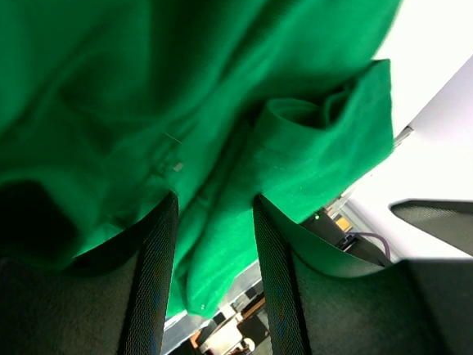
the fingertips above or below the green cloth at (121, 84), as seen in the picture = below
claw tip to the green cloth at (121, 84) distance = 0.089m
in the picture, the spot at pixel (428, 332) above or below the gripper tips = below
